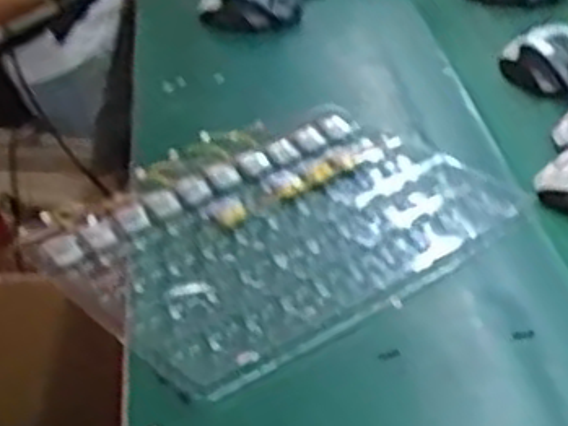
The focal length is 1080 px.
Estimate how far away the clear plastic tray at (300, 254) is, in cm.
80.2
